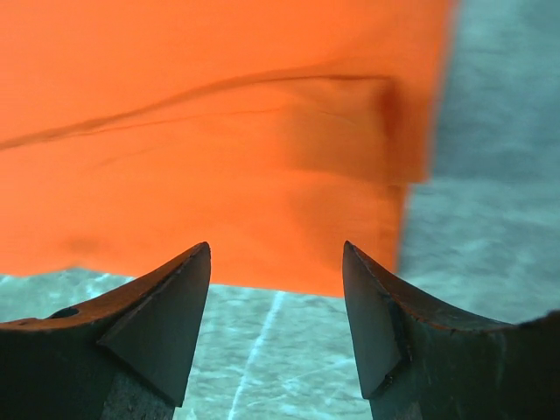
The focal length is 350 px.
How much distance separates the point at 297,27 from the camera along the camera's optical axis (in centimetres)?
15.9

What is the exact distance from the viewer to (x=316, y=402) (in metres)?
0.290

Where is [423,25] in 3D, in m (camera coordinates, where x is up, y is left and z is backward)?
(0.079, -0.059, -0.147)

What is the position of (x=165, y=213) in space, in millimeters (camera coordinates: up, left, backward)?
(-4, 80, -227)

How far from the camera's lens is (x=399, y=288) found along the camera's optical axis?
94mm

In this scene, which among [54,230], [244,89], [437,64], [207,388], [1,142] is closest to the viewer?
[437,64]

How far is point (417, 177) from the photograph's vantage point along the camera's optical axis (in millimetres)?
180

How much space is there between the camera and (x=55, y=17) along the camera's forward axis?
180 mm

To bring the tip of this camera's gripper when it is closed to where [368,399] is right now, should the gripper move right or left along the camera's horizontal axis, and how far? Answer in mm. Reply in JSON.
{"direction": "right", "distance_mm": 29}

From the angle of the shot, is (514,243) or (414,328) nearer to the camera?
(414,328)

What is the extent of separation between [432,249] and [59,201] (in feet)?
0.823

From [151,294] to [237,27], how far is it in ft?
0.436

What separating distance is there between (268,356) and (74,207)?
0.183m

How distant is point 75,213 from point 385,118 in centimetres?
21.8

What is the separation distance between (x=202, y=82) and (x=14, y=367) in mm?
159

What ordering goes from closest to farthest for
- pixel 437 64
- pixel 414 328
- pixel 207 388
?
1. pixel 414 328
2. pixel 437 64
3. pixel 207 388

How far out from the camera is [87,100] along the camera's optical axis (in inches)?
7.84

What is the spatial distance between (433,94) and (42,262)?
1.014 feet

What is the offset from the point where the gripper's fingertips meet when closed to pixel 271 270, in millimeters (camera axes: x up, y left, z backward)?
(-23, 5, -82)

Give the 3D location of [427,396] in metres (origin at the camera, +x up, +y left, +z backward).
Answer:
(-0.035, -0.026, -0.063)

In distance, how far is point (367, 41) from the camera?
0.508 feet

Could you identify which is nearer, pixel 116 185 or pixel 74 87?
pixel 74 87

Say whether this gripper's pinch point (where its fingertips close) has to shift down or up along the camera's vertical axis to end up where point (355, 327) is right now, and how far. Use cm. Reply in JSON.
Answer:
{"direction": "down", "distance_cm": 2.2}

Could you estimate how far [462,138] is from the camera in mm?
167

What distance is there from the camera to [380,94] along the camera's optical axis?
164 mm

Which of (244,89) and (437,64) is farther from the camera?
(244,89)

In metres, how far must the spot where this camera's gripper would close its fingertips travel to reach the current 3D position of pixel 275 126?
0.070
